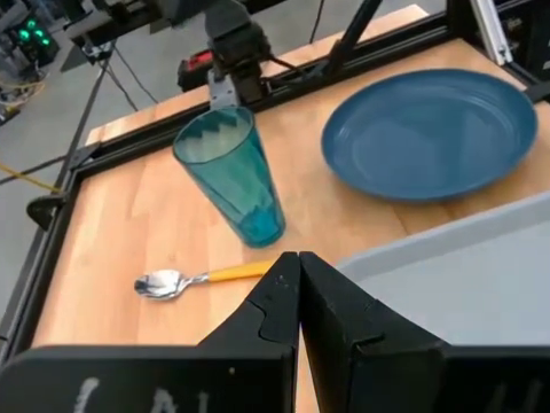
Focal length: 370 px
<question>What three-part shift, in the hand's frame, reaches the spoon located at (162, 285), in millimetres?</question>
<answer>left 138 / down 185 / forward 299</answer>
<question>do i go right to grab the tray located at (510, 279)?</question>
<answer>yep</answer>
<question>What is the lateral distance, with direction, from the gripper tips to the cup located at (243, 196), in millimetres?</question>
<answer>left 34</answer>
<question>Work out whether, in its camera frame, the gripper shifts up or down to point straight at the tray located at (510, 279).</question>
<answer>down</answer>
<question>By how much should the gripper move forward to bring its tips level with the tray located at (510, 279), in millimetres? Leave out the unit.</question>
<answer>202</answer>
<question>Along the line the hand is pointing, how far ahead of the fingertips does the cup located at (243, 196) lie, in millimetres? Leave out the unit.</question>
<answer>272</answer>
